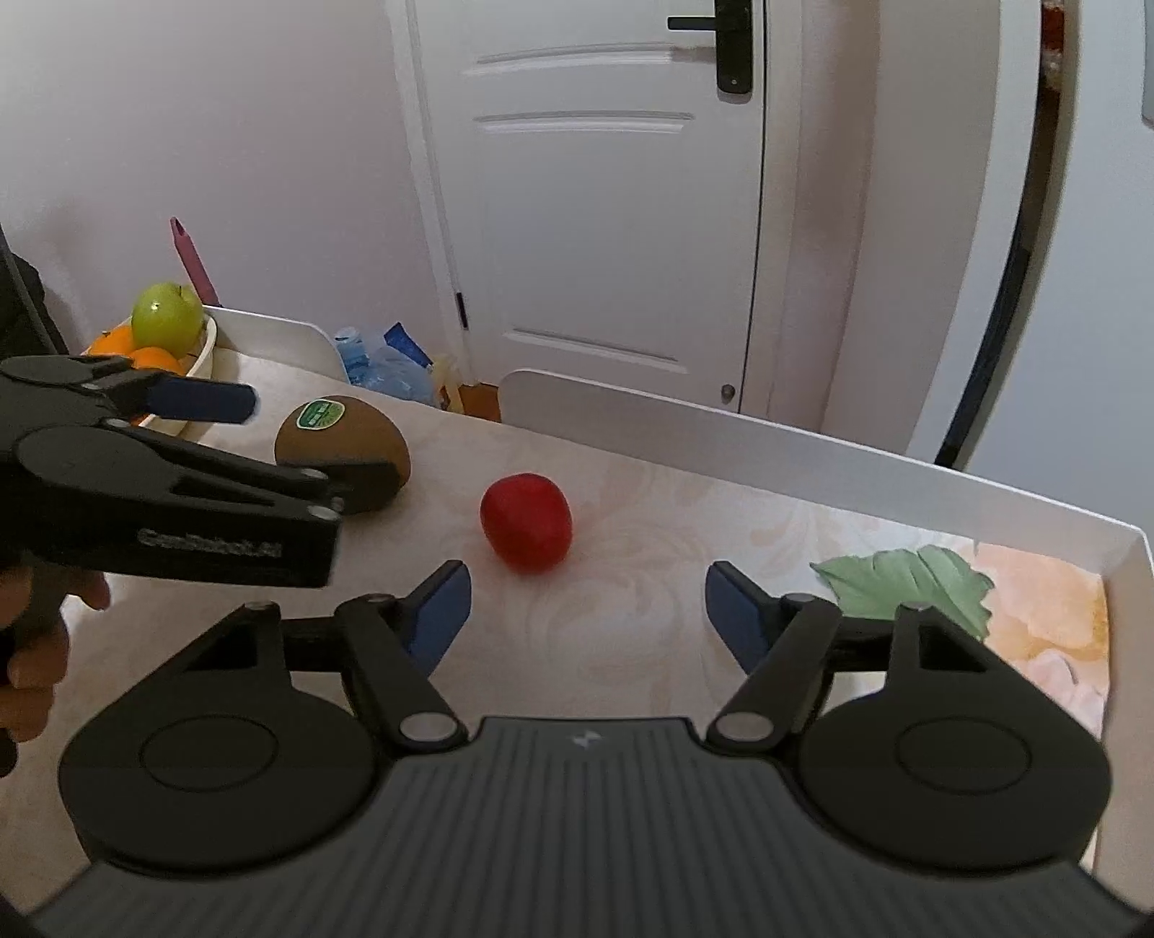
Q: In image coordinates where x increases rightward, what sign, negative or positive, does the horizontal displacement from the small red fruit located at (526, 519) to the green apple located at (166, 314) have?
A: negative
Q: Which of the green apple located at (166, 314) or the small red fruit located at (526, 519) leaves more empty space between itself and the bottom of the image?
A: the green apple
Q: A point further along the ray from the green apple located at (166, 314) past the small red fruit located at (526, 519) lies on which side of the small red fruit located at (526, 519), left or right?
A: right
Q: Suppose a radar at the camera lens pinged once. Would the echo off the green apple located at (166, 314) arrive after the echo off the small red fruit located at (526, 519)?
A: yes
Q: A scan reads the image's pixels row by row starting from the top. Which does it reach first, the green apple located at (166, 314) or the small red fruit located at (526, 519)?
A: the green apple
